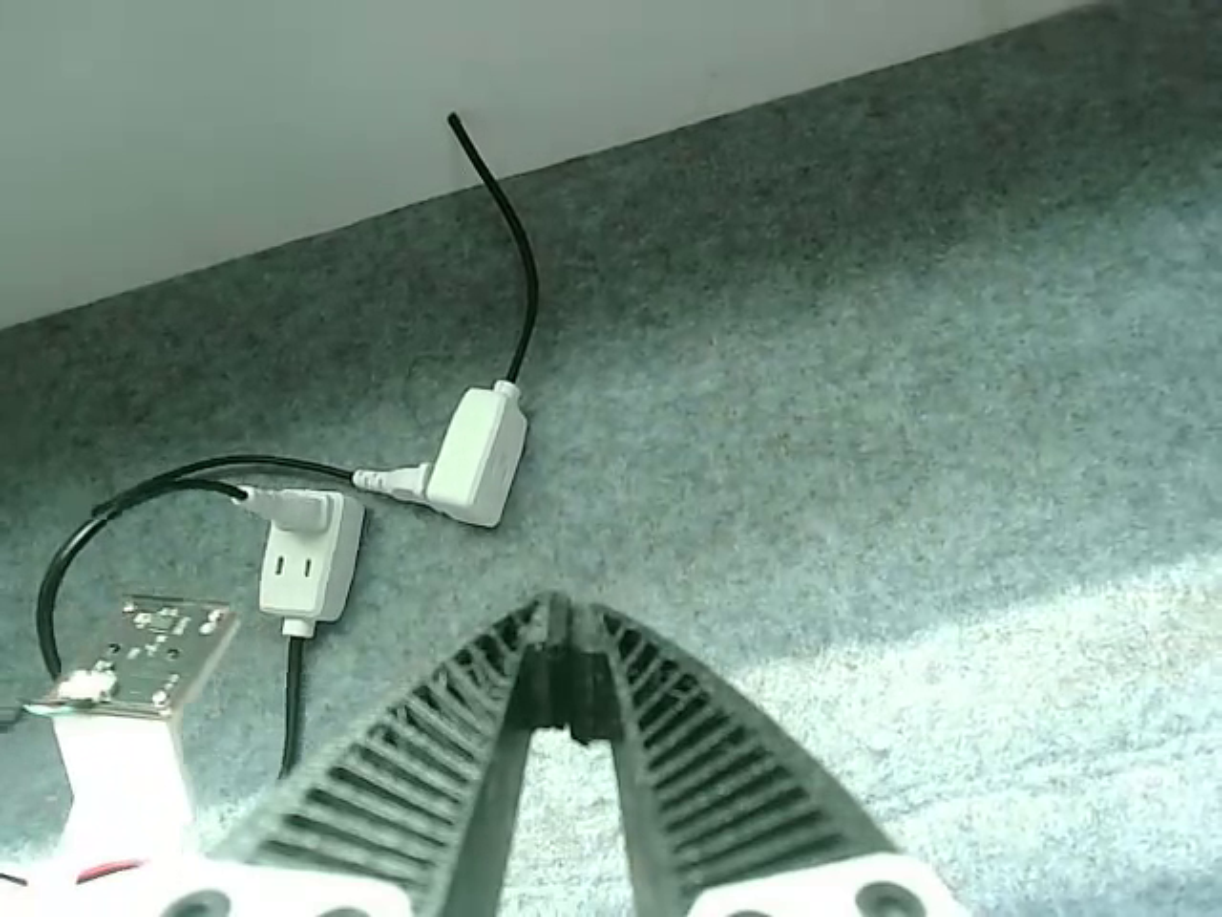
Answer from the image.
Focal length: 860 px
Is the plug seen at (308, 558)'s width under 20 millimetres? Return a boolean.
False
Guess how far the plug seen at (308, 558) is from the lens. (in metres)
0.34 metres.
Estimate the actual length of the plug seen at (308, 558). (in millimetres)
56 millimetres.
